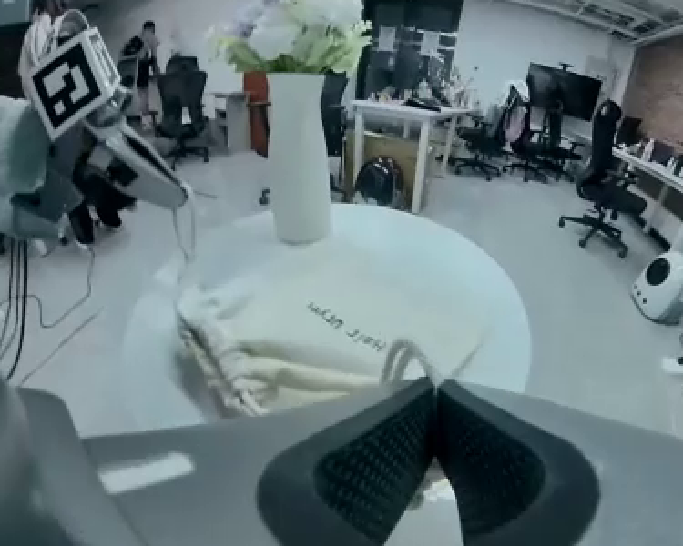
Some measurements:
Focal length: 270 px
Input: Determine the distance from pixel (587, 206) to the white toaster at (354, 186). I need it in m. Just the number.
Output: White toaster not found.
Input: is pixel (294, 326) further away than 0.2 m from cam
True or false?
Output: True.
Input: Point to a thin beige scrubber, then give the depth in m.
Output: Not in frame.
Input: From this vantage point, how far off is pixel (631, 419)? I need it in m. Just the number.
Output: 0.606
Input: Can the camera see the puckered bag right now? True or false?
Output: True.
